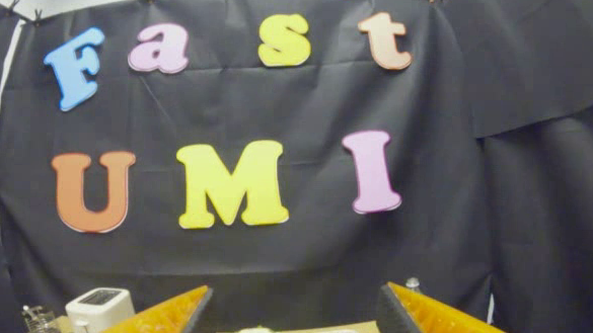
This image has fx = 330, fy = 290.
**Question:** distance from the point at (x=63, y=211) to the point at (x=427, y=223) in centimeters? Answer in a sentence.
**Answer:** The real-world distance between the point at (x=63, y=211) and the point at (x=427, y=223) is approximately 124.3 centimeters.

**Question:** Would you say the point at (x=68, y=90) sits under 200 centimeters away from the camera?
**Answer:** yes

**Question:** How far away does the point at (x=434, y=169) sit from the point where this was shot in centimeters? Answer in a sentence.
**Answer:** Looking through the camera, the point at (x=434, y=169) is about 109.2 centimeters away.

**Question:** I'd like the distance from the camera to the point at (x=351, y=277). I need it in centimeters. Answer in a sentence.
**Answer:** Measured from the camera, the point at (x=351, y=277) is 100.6 centimeters away.

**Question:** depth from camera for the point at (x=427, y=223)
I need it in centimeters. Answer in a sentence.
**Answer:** From the viewpoint of this photo, the point at (x=427, y=223) is 105.5 centimeters away.

